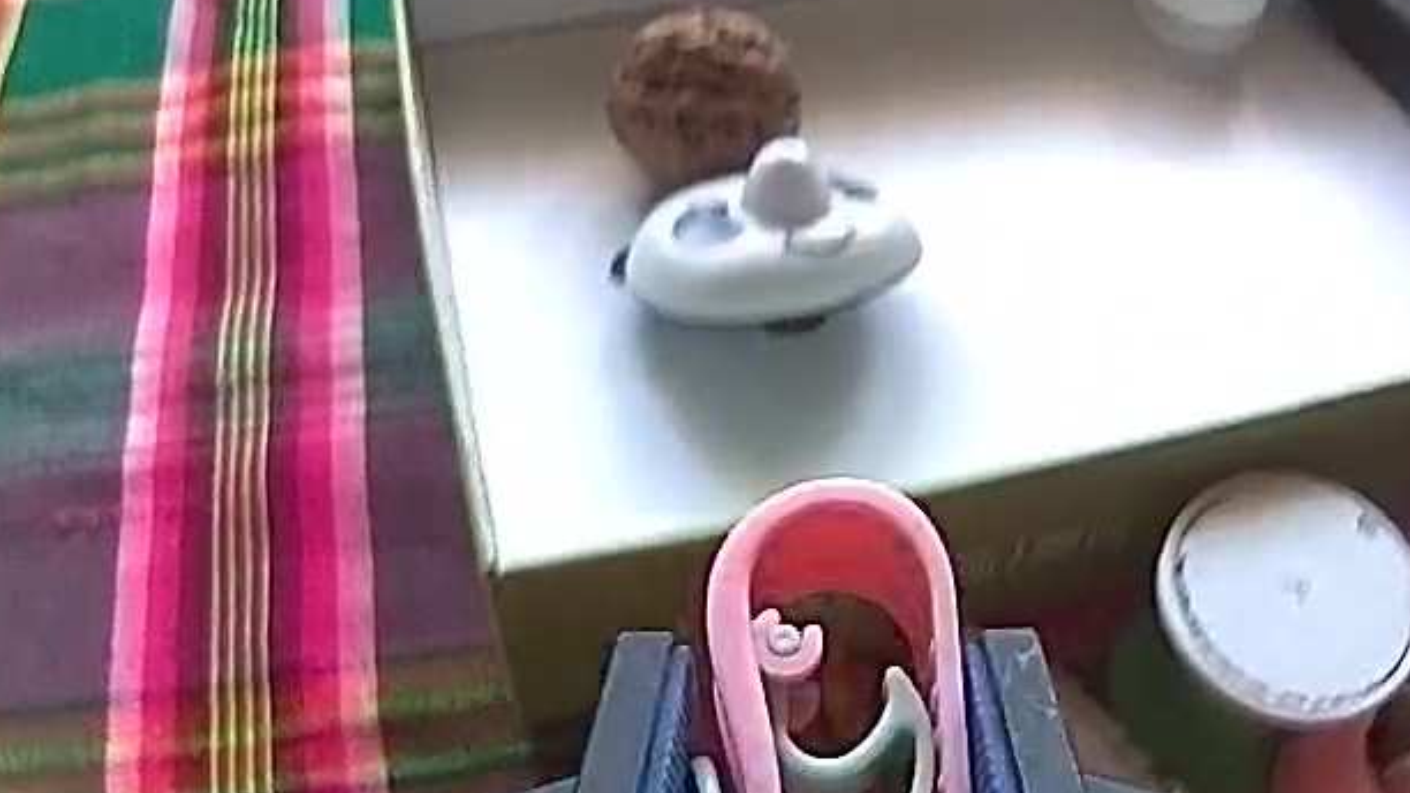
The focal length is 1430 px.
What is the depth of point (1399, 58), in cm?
27.0
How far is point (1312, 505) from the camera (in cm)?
16.8
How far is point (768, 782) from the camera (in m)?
0.112
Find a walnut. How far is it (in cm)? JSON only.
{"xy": [699, 93], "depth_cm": 22.4}
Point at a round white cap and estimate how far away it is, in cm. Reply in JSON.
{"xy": [1286, 582], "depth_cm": 16.1}
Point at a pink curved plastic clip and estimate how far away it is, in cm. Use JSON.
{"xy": [825, 540], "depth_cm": 12.2}
